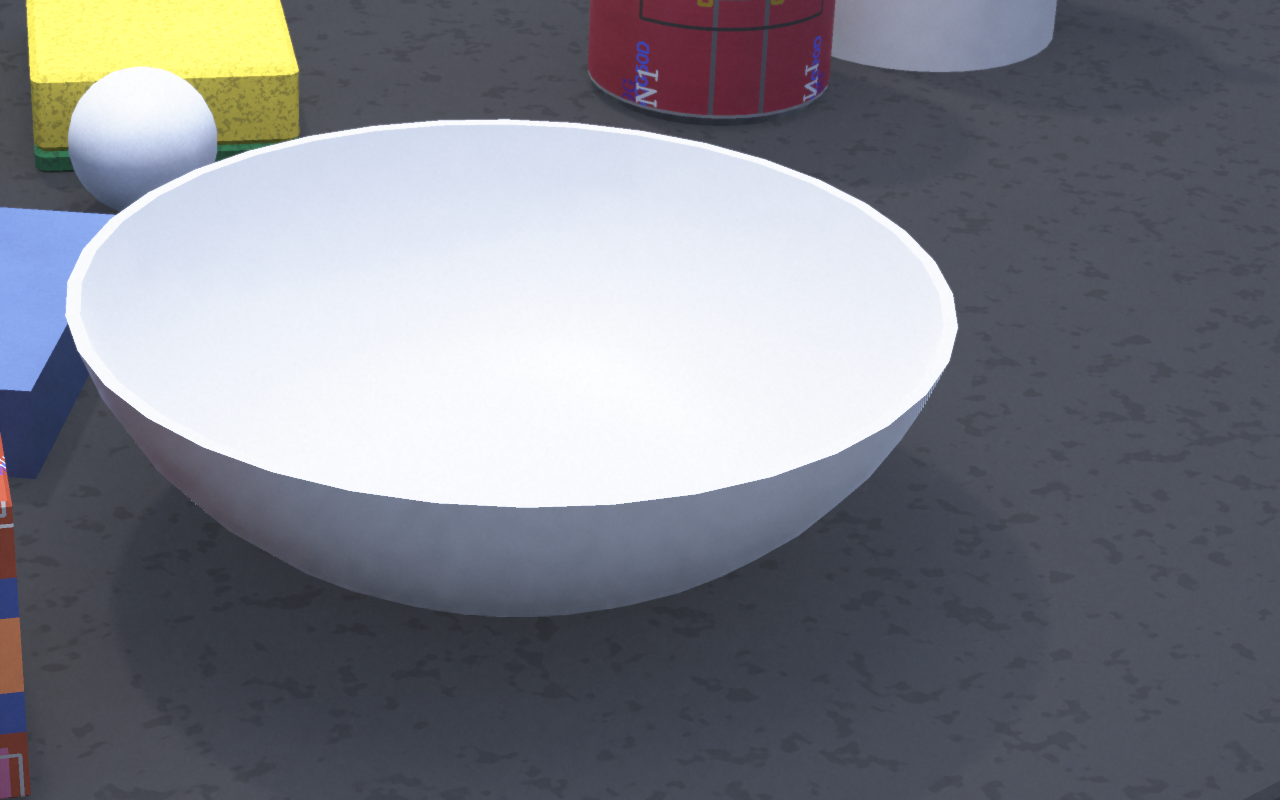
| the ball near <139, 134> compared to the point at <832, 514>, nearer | point at <832, 514> |
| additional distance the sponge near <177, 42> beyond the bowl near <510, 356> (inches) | 4.8 |
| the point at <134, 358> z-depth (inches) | 25.4 |
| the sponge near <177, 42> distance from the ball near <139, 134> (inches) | 2.7 |
